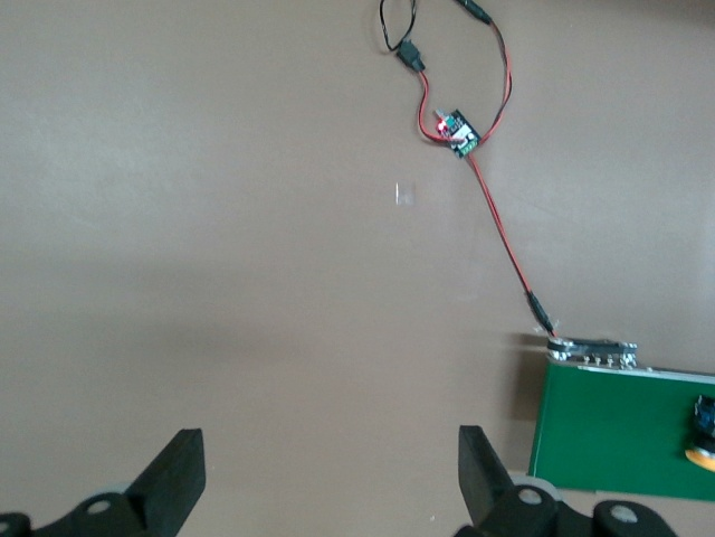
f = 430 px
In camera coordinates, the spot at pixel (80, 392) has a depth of 56 cm.
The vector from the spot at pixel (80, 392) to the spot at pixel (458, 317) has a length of 50 cm.
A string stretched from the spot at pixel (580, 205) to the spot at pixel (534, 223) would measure 6 cm.
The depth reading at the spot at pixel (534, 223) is 55 cm.
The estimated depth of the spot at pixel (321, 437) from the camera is 57 cm.
